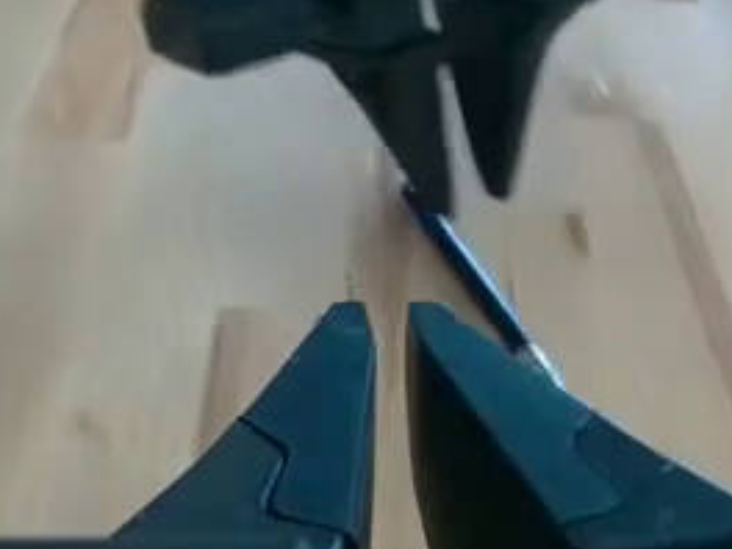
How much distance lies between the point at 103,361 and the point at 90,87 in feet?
0.474

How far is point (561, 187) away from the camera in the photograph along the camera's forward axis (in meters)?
0.357

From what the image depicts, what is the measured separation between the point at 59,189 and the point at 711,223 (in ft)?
0.811

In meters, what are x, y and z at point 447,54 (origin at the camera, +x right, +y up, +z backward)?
(0.024, 0.067, -0.272)

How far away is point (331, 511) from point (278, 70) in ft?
1.149

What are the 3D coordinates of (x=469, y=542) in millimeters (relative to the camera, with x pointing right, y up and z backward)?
(9, -23, -82)

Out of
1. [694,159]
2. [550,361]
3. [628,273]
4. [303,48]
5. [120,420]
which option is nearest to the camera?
[303,48]

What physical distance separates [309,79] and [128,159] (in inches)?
3.56

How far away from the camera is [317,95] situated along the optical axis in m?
0.385

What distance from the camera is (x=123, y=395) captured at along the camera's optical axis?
0.280 meters

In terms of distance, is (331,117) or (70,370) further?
(331,117)

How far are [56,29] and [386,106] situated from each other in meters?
0.203

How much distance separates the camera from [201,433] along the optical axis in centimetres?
27.3

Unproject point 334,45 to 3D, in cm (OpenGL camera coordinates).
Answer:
(-0.9, 6.3, -24.3)

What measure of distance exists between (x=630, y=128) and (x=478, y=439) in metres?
0.331

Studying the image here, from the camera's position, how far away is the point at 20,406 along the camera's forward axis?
0.274 metres

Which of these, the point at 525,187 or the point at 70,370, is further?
the point at 525,187

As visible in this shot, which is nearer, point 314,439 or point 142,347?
point 314,439

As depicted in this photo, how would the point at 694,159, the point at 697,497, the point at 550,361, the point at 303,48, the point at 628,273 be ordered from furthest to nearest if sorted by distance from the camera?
the point at 694,159
the point at 628,273
the point at 550,361
the point at 303,48
the point at 697,497

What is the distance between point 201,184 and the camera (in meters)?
0.343

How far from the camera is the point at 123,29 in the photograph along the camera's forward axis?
16.00 inches

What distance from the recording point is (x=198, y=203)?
1.102 feet

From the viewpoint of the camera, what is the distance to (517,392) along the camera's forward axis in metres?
0.083
